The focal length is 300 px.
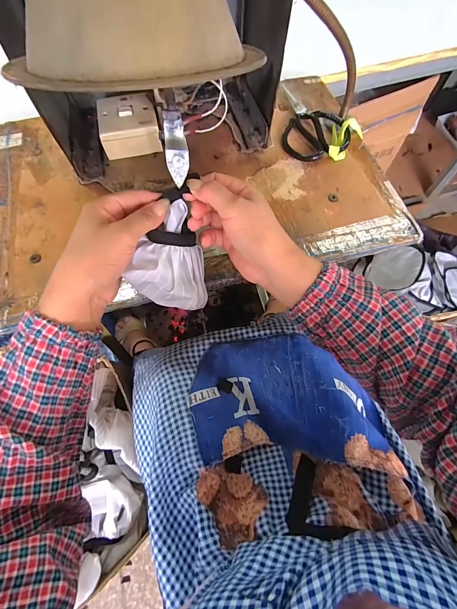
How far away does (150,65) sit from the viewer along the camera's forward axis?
20.3 cm

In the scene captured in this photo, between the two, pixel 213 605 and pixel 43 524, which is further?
pixel 43 524

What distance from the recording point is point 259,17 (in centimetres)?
40.2

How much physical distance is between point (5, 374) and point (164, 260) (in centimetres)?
15.5

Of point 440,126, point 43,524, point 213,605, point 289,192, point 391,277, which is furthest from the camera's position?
point 440,126

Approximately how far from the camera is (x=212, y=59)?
0.732ft

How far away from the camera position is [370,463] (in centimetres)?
37.2

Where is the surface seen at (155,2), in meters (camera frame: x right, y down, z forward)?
(-0.047, -0.196, 0.192)

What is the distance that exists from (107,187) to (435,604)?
53.4 centimetres

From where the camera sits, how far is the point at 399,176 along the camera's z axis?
127.8 centimetres

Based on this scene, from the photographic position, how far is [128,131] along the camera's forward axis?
1.449ft

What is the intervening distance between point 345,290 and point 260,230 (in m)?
0.094

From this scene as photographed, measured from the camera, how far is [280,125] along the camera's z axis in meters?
0.508

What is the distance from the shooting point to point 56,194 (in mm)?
442

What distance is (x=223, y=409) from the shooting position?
44.6 centimetres

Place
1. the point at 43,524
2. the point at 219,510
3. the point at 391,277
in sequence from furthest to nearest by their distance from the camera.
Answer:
the point at 391,277 → the point at 219,510 → the point at 43,524

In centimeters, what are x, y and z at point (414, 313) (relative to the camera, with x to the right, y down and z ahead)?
(16.6, 0.8, 26.5)

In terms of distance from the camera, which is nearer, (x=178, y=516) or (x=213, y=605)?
(x=213, y=605)

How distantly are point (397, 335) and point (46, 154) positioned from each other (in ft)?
1.842

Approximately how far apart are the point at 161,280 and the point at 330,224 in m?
0.268

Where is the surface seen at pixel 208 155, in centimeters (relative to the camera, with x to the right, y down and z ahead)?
(-3.2, -23.9, 47.6)

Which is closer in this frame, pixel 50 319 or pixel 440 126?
pixel 50 319

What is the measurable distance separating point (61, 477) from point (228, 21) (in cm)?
38.6
